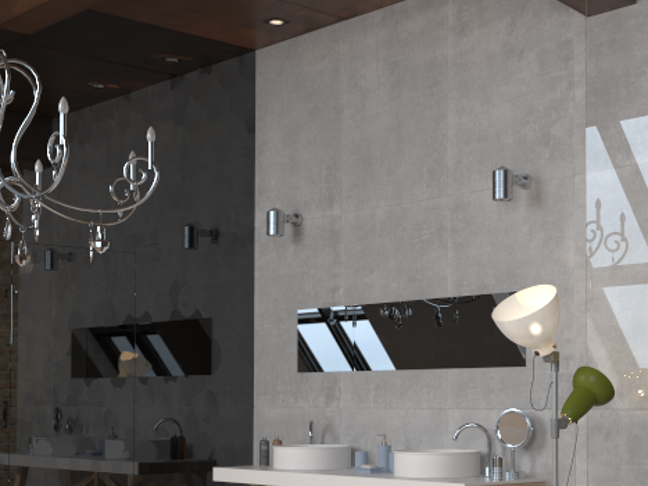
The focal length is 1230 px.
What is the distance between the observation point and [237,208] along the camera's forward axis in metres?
7.83

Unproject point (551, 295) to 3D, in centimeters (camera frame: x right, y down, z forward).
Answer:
(86, 19, 458)

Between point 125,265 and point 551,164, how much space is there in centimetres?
264

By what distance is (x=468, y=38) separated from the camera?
21.5 feet

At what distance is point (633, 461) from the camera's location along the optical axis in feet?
15.4

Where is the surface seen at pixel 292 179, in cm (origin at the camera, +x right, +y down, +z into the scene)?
(-19, -38, 764)

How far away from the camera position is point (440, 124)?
6655 mm

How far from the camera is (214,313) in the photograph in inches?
301

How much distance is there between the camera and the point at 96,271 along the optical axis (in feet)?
23.6

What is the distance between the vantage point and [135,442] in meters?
7.21

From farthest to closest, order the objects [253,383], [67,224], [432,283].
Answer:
[253,383] > [67,224] > [432,283]

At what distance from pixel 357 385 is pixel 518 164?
1655 mm

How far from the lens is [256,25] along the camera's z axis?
753 centimetres

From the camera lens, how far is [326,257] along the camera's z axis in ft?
24.0

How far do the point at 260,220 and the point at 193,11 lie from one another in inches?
52.6

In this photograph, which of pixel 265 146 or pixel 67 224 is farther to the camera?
pixel 265 146

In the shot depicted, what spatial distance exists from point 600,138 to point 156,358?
3.36 meters

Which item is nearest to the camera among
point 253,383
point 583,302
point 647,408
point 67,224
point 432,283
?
point 647,408

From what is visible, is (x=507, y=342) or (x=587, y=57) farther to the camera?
(x=507, y=342)

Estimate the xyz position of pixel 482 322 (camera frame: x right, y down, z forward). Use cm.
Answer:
(81, 41, 627)

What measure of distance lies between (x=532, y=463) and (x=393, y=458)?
82cm

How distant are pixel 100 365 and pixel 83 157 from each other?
118 cm

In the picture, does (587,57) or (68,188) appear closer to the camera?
(587,57)
